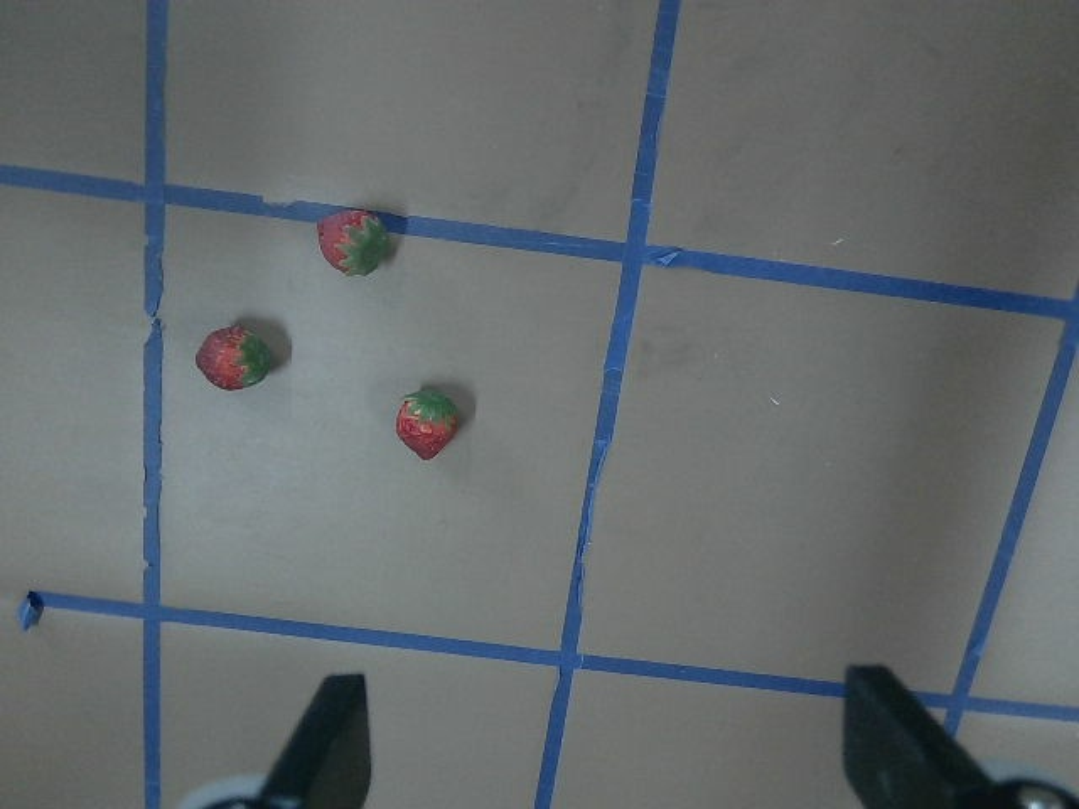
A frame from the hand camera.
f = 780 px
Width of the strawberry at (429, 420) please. 1.2 inches.
